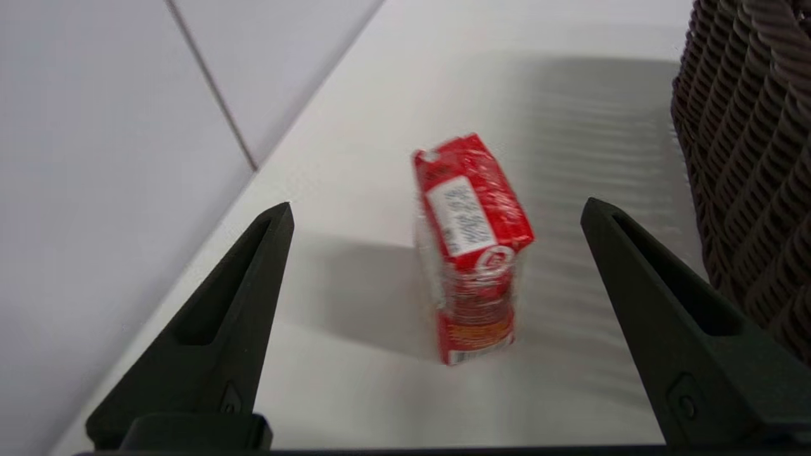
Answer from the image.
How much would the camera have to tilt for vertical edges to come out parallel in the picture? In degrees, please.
~53°
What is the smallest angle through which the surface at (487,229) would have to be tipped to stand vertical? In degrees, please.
~83°
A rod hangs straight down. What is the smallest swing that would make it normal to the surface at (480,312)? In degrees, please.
~88°
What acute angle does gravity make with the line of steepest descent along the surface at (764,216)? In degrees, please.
~10°
